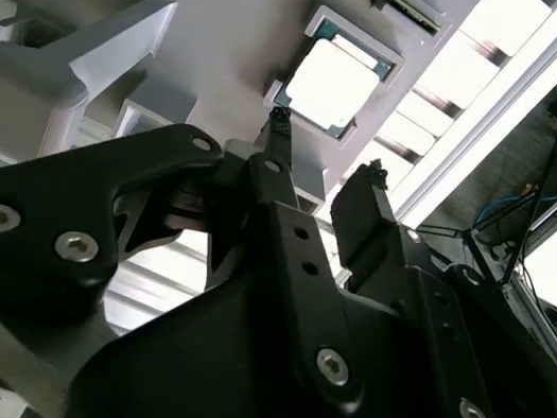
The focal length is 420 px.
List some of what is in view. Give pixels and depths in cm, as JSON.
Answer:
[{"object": "cpu", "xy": [332, 81], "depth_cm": 23.4}]

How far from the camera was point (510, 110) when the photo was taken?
26.4 centimetres

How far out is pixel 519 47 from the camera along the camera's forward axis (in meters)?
0.241

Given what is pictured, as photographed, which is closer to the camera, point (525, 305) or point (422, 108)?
point (422, 108)

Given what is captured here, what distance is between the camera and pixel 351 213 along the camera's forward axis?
14.4cm

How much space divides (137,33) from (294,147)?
120 mm

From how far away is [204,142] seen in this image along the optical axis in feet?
0.370

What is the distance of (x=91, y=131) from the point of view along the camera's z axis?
28.1 cm

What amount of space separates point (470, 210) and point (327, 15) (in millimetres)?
1275

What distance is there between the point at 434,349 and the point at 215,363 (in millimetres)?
40

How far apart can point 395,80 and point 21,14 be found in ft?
0.719

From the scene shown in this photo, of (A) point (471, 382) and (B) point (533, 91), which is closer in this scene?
(A) point (471, 382)

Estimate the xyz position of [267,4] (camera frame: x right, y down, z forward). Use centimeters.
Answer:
(-0.6, -11.3, 22.7)

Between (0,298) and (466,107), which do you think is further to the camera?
(466,107)

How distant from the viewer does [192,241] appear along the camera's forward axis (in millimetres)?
333

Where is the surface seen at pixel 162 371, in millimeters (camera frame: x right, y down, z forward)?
(-16, 23, 60)

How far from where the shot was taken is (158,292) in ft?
1.203

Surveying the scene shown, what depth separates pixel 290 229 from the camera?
8.9 cm
